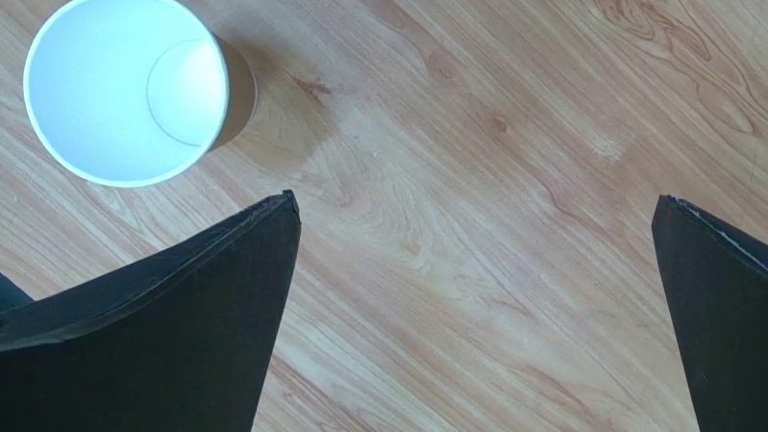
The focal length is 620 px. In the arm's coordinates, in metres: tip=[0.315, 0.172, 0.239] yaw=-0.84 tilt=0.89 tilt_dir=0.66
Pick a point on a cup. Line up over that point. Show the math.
Cup: pixel (136, 82)
Going straight down, the gripper lands at: (448, 168)
Offset right in the picture ≈ -0.175 m
Offset up in the picture ≈ 0.052 m
Picture right, in the arm's axes = (cos(yaw), sin(yaw)) = (cos(-0.84), sin(-0.84)) = (0.667, -0.745)
Picture up, in the arm's axes = (-sin(yaw), cos(yaw)) = (0.745, 0.667)
Move = offset right · picture right + offset up · picture up = -0.175 · (0.667, -0.745) + 0.052 · (0.745, 0.667) = (-0.078, 0.165) m
New position = tip + move = (0.315, 0.172) + (-0.078, 0.165) = (0.237, 0.337) m
Distance to move = √((-0.078)² + 0.165²) = 0.183 m
Already lined up (within 0.02 m)? 0.183 ≥ 0.02, so no
